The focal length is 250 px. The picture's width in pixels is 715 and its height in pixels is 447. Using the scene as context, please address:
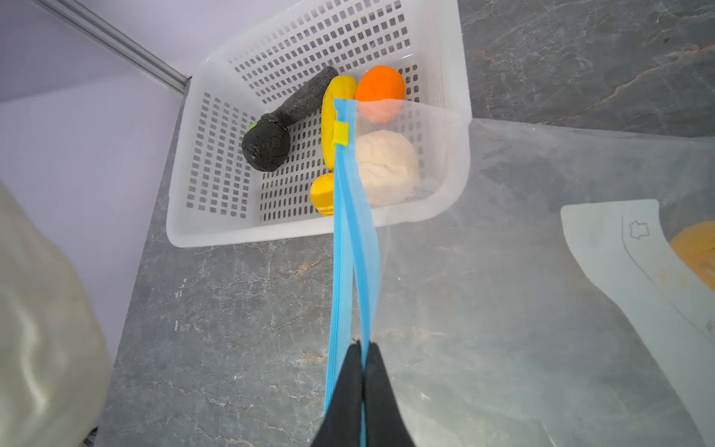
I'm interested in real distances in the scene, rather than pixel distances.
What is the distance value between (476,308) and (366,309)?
7.61 inches

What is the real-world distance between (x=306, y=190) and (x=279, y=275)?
11.8 cm

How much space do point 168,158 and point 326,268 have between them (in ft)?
1.617

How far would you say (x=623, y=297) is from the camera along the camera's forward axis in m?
0.198

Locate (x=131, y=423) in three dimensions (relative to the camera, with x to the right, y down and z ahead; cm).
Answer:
(-38.3, 32.4, 41.7)

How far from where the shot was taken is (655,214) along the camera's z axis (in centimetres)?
19.9

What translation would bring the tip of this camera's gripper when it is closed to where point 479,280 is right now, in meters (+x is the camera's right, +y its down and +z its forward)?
(0.116, 0.009, 0.150)

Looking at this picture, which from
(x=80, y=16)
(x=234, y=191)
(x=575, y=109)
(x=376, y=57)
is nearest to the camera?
(x=575, y=109)

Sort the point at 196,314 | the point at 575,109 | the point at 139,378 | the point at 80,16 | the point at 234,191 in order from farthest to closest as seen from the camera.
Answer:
1. the point at 80,16
2. the point at 139,378
3. the point at 196,314
4. the point at 234,191
5. the point at 575,109

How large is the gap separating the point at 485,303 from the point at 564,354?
0.066 m

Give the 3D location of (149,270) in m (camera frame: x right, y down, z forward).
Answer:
(-0.413, 0.102, 0.489)

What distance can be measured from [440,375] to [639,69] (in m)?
0.320

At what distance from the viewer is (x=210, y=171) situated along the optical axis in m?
0.354

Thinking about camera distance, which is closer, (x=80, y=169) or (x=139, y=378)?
(x=139, y=378)

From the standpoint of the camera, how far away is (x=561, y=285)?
0.712 ft

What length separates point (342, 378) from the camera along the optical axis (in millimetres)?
74

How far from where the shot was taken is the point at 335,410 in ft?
0.207

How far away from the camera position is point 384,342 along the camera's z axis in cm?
27.0

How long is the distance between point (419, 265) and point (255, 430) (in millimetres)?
285

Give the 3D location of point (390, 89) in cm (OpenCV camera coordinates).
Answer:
(3.2, -13.2, 28.0)

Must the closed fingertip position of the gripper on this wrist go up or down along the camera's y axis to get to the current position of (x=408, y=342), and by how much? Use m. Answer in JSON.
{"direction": "down", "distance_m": 0.073}

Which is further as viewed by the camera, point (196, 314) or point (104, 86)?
point (104, 86)

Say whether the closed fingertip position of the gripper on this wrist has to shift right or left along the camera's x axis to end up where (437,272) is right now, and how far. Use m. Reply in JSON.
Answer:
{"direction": "right", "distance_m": 0.081}

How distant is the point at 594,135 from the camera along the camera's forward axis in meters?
0.230

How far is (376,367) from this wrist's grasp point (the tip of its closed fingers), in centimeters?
1.8

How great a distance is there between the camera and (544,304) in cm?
21.9

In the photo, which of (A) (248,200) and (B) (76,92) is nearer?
(A) (248,200)
